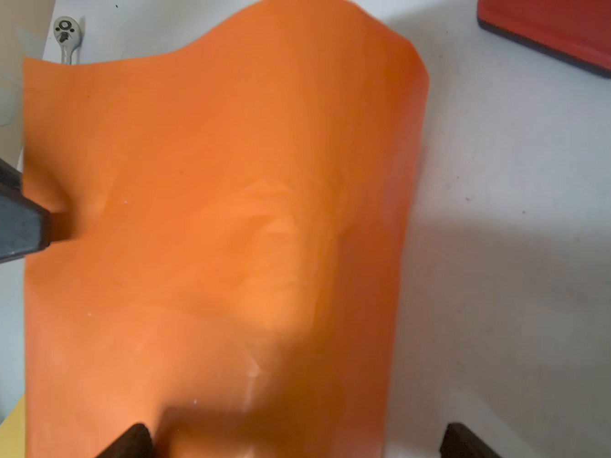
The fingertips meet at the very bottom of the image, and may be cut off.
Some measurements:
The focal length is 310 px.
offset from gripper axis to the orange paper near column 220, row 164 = Left by 0.02 m / up by 0.07 m
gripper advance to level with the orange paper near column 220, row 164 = 0.03 m
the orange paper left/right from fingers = Left by 0.02 m
